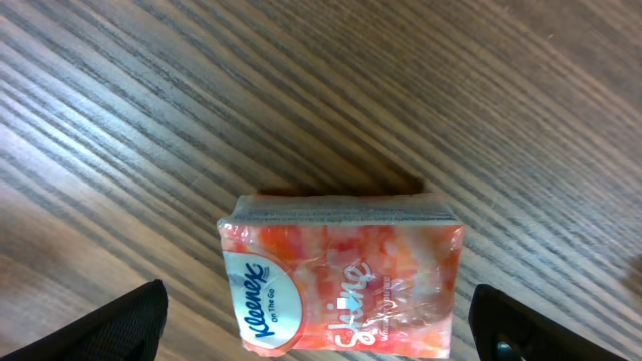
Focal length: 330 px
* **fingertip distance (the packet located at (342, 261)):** 1.3 centimeters
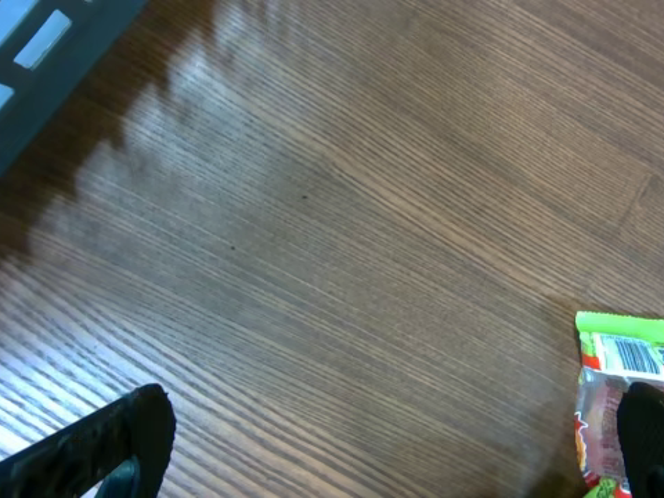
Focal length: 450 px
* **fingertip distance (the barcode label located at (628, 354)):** 21.0 centimeters
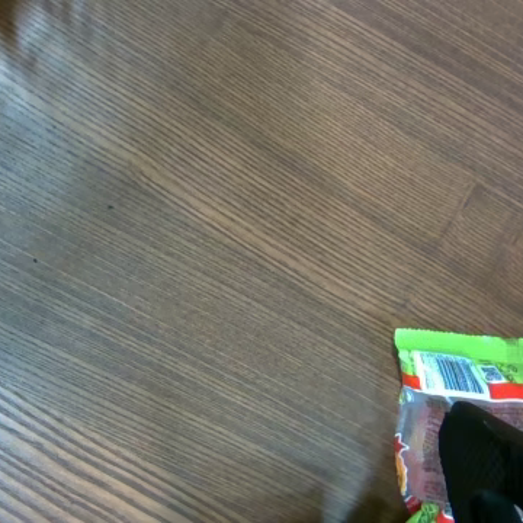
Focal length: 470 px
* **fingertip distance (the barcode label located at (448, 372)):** 20.8 centimeters
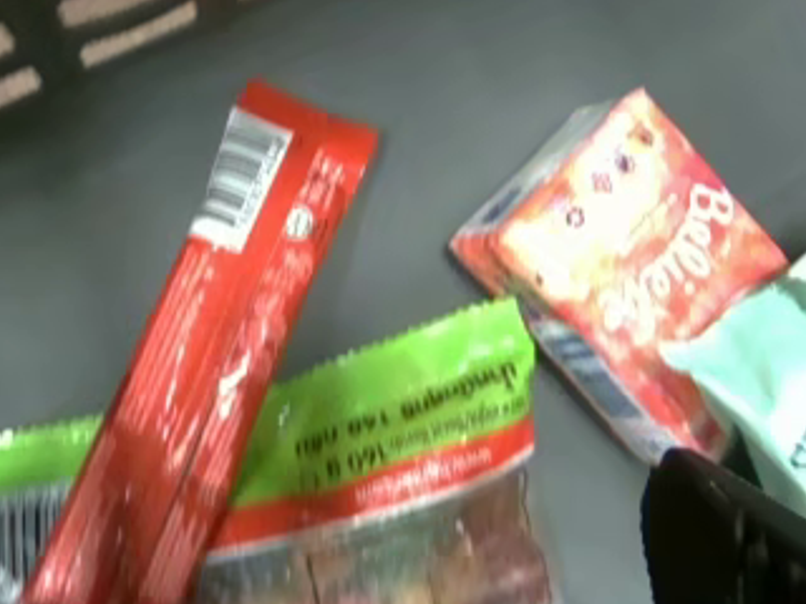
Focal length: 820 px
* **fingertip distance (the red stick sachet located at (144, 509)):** 8.0 centimeters
